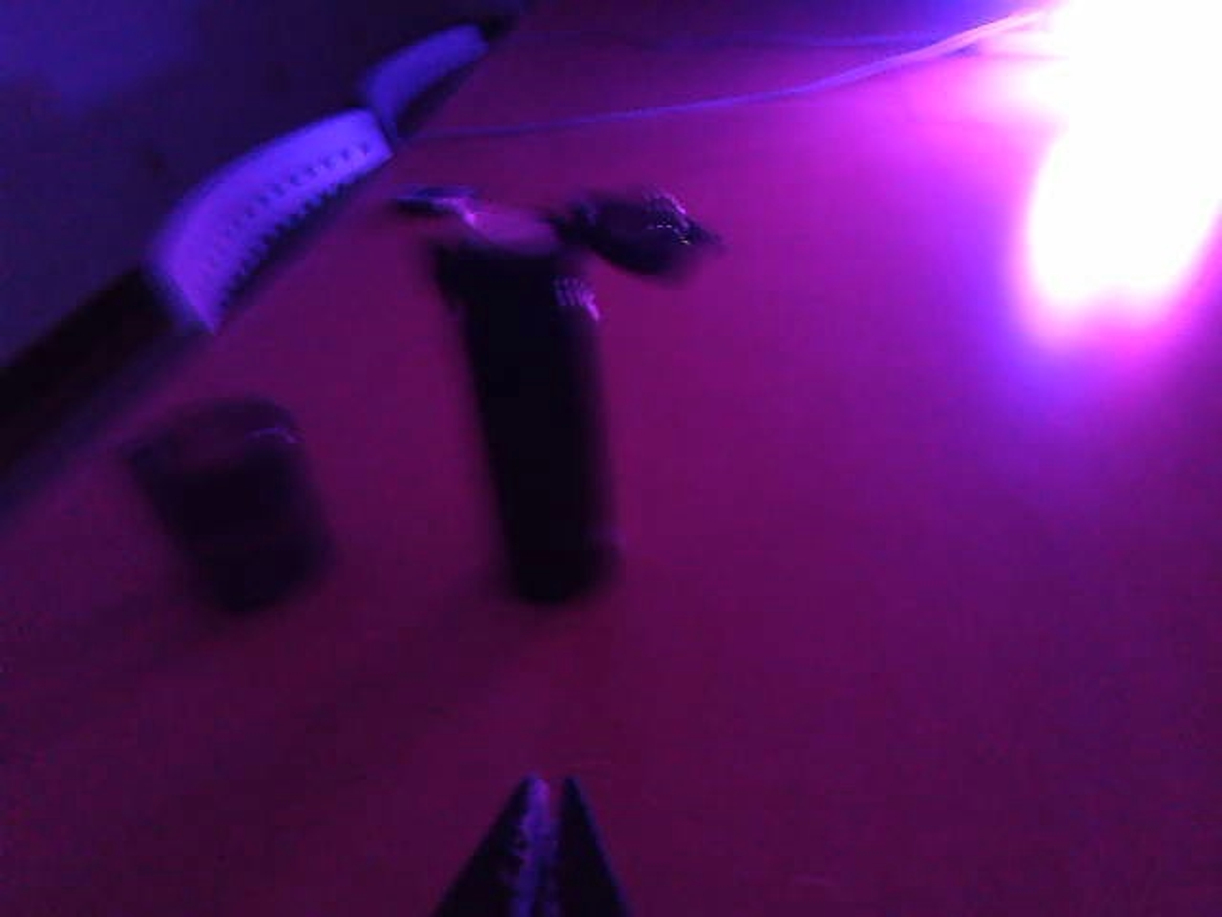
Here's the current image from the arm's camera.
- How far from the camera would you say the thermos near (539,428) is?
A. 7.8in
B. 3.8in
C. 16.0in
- C
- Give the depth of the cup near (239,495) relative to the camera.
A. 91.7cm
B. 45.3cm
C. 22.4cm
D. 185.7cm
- B
